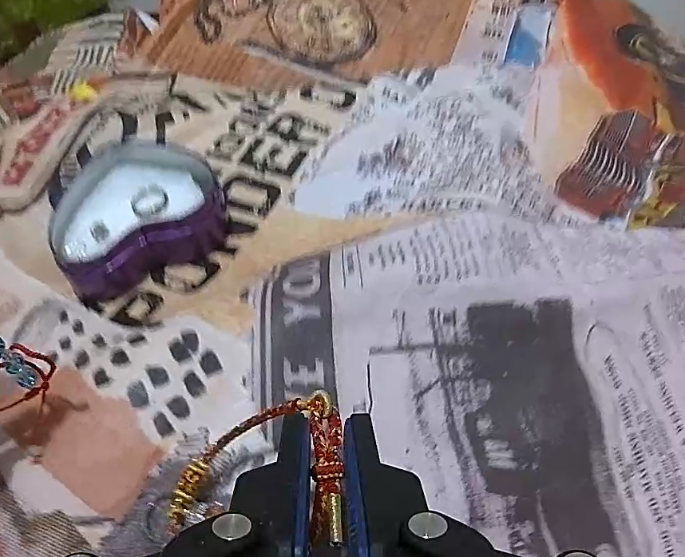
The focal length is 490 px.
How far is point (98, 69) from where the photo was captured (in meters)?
0.846

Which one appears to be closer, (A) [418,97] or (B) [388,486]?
(B) [388,486]

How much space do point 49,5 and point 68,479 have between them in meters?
1.653

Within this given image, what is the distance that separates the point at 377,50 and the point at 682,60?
39.6 centimetres

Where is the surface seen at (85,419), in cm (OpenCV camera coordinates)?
(-9.7, 5.2, 16.3)

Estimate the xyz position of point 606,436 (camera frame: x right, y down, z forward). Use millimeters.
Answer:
(112, 64, 179)

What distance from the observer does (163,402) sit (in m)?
0.172

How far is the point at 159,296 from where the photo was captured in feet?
0.816

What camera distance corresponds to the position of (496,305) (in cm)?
20.9

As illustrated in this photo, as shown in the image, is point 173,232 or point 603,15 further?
point 603,15

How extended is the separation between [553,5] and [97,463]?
74.2cm

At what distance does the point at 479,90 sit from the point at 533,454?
0.295 metres

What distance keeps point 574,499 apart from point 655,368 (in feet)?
0.297

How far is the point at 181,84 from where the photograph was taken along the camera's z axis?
504 mm

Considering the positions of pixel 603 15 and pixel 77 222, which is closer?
pixel 77 222

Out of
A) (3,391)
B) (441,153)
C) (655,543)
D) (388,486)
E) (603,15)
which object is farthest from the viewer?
(603,15)

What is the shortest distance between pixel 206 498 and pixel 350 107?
283 mm

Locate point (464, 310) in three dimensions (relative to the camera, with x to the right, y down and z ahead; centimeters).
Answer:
(5.2, 1.3, 20.6)

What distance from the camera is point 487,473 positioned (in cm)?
15.9

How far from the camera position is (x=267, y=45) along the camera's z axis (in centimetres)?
50.2

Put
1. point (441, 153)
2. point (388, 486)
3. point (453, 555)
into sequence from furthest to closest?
point (441, 153)
point (388, 486)
point (453, 555)

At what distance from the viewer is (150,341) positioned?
0.188 m

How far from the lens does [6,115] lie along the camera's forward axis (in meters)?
0.776
